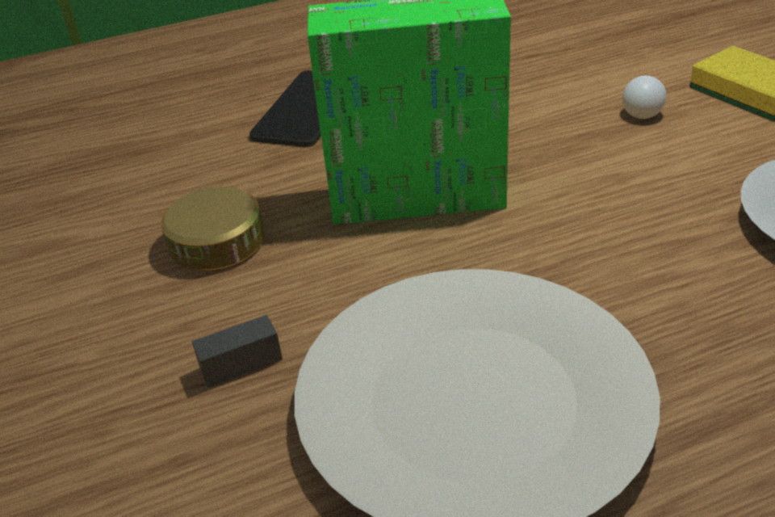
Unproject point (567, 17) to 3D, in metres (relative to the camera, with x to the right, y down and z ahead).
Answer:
(0.230, -0.309, 1.069)

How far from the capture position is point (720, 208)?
2.388 feet

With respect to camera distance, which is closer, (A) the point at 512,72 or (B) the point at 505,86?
(B) the point at 505,86

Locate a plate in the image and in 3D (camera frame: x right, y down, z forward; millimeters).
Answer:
(476, 399), at (61, 96, 570)

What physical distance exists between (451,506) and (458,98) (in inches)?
13.12

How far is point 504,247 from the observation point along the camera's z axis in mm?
706

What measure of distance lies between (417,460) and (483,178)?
0.936 feet

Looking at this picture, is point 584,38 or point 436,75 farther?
point 584,38

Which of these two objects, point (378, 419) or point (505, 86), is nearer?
point (378, 419)

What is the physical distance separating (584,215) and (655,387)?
8.76 inches

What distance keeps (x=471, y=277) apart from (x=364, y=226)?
13.3 cm

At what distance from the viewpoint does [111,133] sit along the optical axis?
2.992 ft

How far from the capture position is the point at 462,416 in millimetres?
560

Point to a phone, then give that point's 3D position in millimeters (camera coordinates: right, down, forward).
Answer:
(291, 116), at (-103, -152, 896)

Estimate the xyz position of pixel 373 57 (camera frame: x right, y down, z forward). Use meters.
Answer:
(-0.011, -0.157, 0.652)

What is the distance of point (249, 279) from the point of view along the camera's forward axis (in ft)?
2.29

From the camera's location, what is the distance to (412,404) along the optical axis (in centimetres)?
57.1

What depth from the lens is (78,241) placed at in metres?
0.76

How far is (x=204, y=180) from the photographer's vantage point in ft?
2.70
